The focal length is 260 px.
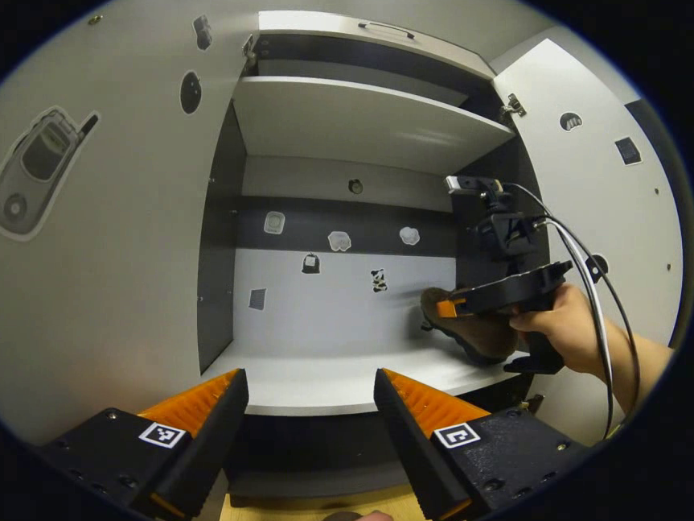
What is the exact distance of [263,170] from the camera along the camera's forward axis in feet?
1.587

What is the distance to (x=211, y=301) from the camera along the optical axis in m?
0.305

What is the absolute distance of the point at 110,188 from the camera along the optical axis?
0.239ft

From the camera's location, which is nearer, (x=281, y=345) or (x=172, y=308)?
(x=172, y=308)

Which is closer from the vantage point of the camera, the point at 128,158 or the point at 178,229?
the point at 128,158

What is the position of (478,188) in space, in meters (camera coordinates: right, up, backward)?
(0.177, 0.106, -0.299)

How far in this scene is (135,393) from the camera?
0.280 feet

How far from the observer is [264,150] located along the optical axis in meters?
0.466

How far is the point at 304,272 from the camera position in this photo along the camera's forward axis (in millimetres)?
497

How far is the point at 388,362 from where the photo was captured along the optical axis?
1.198 ft

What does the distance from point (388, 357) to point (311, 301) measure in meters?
0.195

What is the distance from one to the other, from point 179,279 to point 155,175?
0.090 metres

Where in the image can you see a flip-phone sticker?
[33,171]

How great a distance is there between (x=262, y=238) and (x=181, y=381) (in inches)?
14.51

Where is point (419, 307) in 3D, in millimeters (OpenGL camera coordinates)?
(161, -115, -543)

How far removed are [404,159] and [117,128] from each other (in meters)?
0.529

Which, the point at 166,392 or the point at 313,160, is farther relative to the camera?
the point at 313,160

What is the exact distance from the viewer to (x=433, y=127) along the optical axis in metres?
0.377
